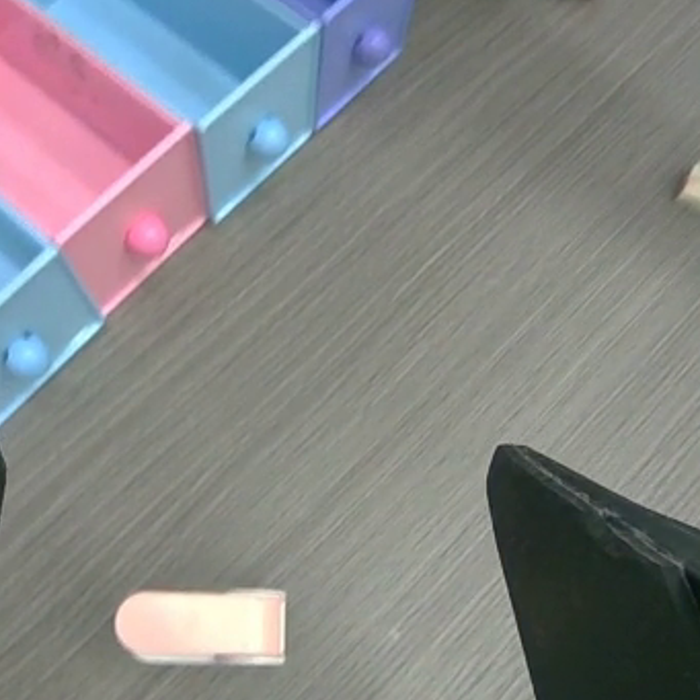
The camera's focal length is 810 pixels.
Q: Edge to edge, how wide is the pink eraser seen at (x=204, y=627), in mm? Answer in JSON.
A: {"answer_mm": 26}
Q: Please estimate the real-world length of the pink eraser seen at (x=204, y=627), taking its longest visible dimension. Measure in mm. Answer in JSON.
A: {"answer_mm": 64}
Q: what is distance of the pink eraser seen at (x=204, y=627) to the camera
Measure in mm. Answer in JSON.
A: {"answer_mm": 301}
